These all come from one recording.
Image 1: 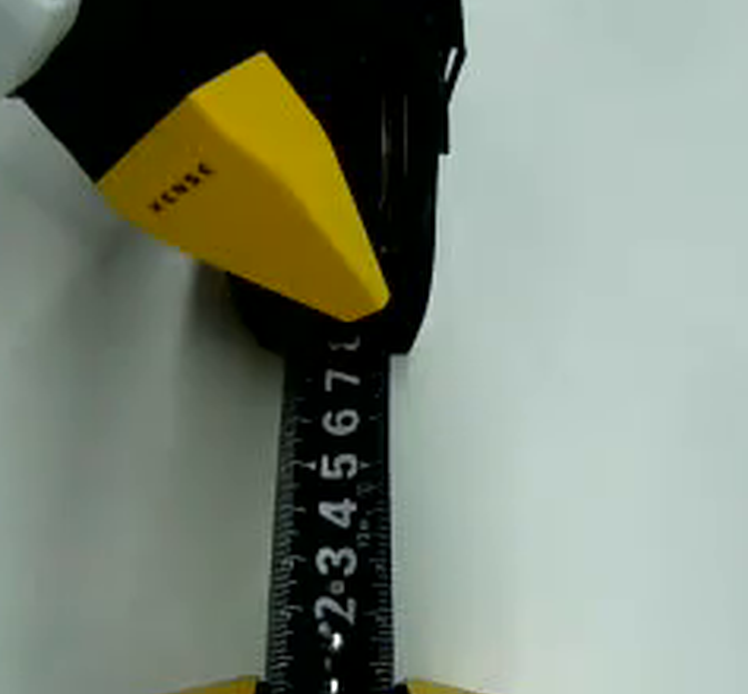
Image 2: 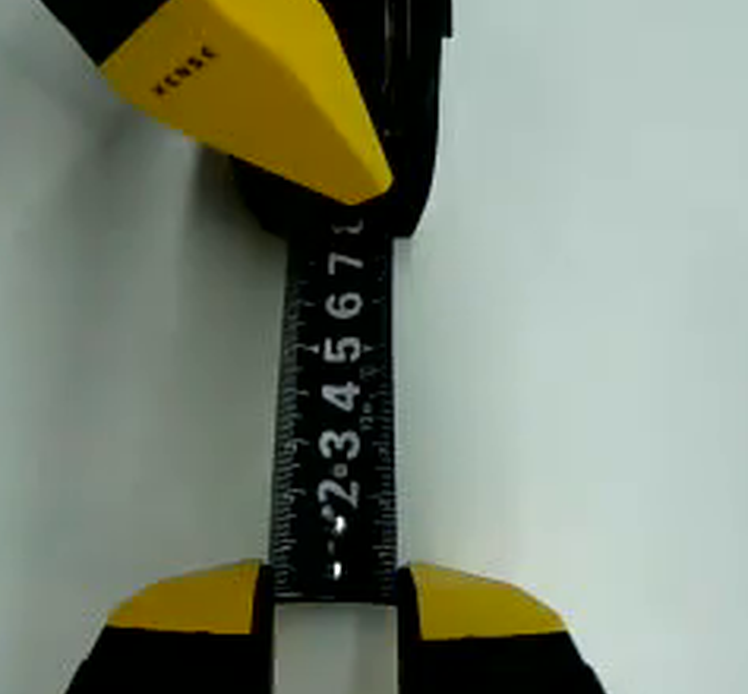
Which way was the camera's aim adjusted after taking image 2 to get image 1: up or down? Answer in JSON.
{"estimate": "up"}

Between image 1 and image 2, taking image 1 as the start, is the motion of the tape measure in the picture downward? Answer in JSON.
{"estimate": "no"}

